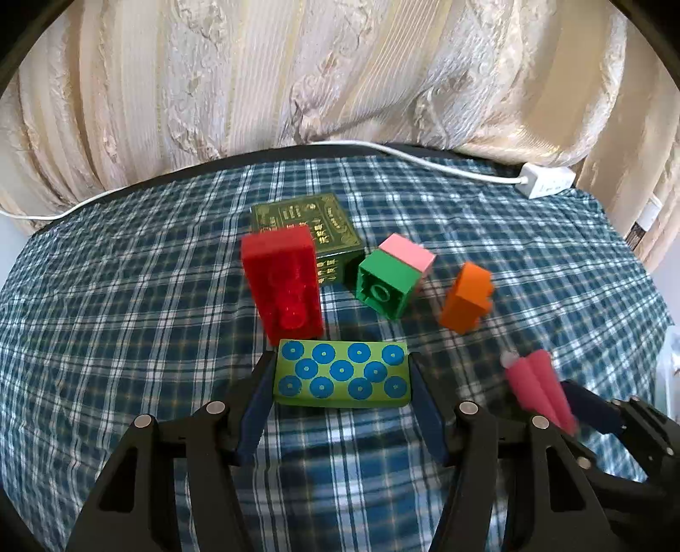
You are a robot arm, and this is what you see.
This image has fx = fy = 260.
> In the camera's view, should the gripper head left or right to get from the orange brick at x=468, y=301 to the red long plastic brick at x=279, y=259? Return JSON.
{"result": "left"}
> Copying the photo's arrangement of the red long plastic brick at x=279, y=259 and the green square brick at x=386, y=282 onto a shelf, which side would the green square brick at x=386, y=282 occupy, left or right? Return JSON.
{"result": "right"}
